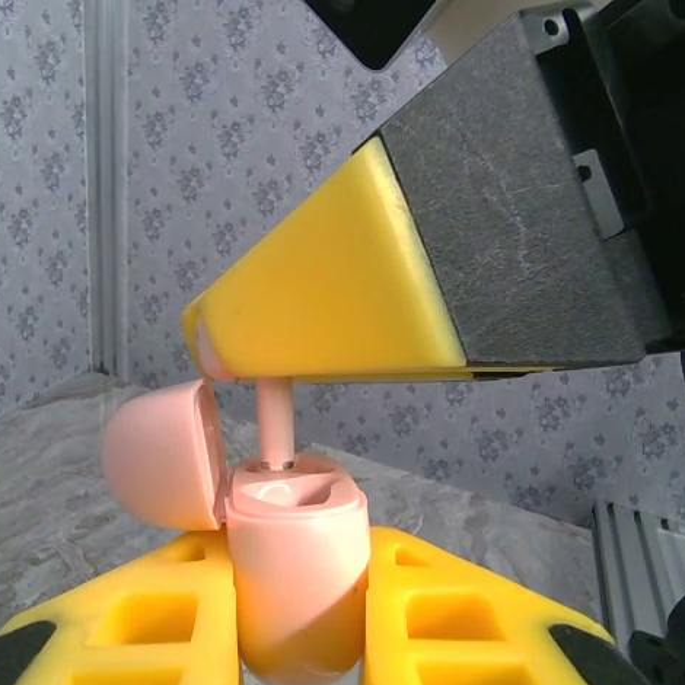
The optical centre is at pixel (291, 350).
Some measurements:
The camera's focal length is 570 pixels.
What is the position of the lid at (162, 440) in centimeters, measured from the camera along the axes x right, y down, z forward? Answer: -1.8, 1.2, 7.8
